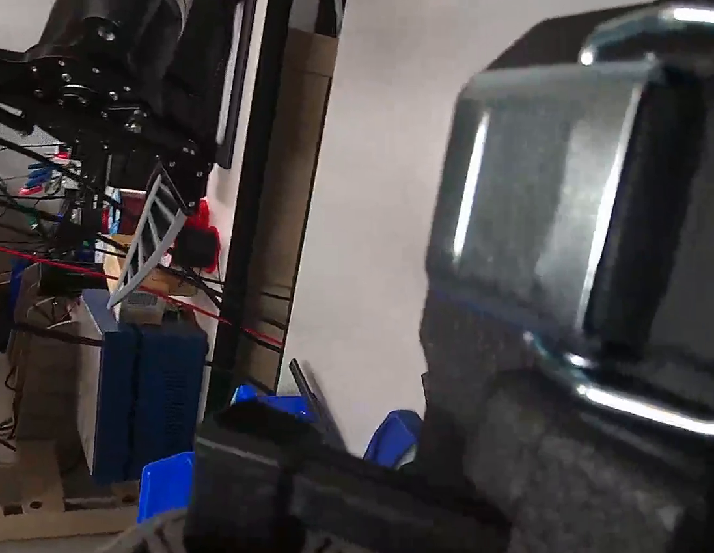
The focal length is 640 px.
The picture puts the spot at 307,62 at a depth of 0.804 m.
The spot at 140,451 is farther from the camera than the spot at 351,138 by 0.240 m.
From the spot at 307,62 to the spot at 351,138 it is 0.288 m.
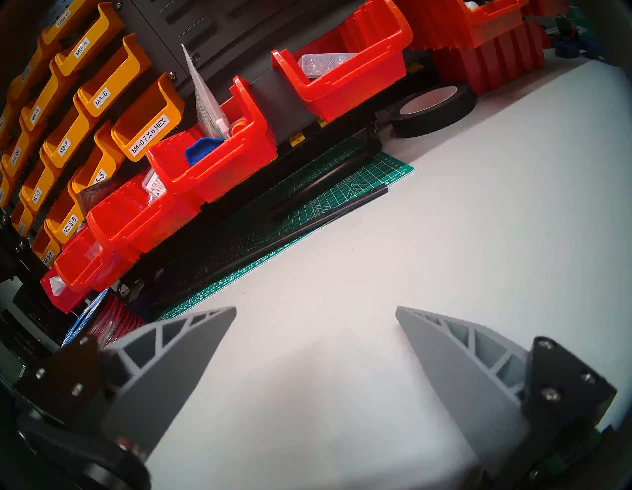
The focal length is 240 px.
The picture puts the spot at 346,32 at a depth of 0.239 m.
The spot at 202,48 is farther from the camera than the spot at 452,359 by 0.211 m.
From the spot at 454,376 to the spot at 135,319 it is 0.305 m.
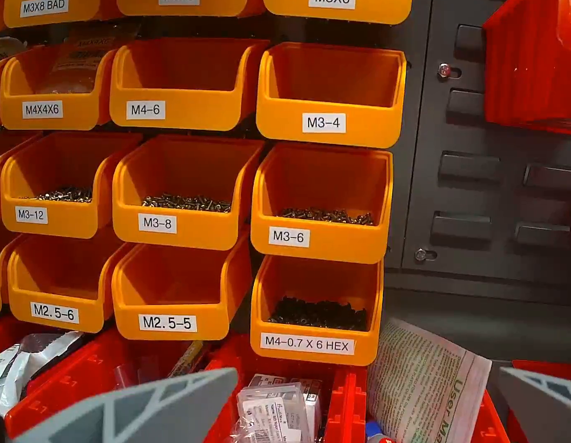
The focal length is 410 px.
The picture puts the spot at 520,151 at a depth of 0.303 m.
From the spot at 381,12 to the spot at 389,90 it is 0.073 m.
